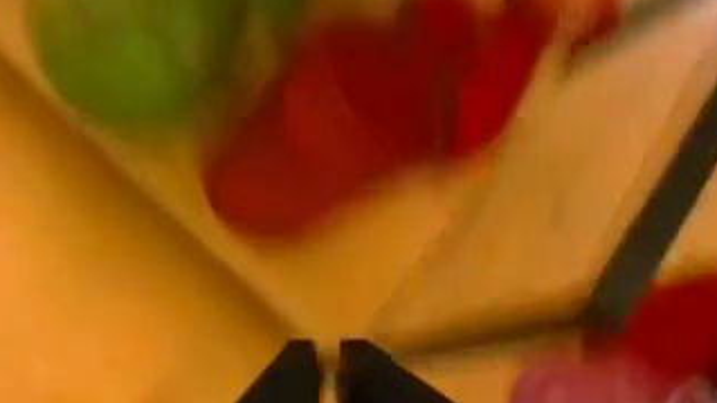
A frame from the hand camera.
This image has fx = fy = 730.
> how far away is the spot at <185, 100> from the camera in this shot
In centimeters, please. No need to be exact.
Estimated at 25 centimeters.
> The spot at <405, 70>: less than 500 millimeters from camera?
Yep.
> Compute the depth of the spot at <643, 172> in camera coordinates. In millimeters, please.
Close to 452 millimeters.
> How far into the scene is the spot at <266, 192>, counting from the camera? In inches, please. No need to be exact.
The camera is 11 inches from the spot at <266, 192>.
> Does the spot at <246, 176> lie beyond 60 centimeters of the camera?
Nope.
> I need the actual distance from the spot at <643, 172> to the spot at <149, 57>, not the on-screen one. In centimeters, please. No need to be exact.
Estimated: 32 centimeters.
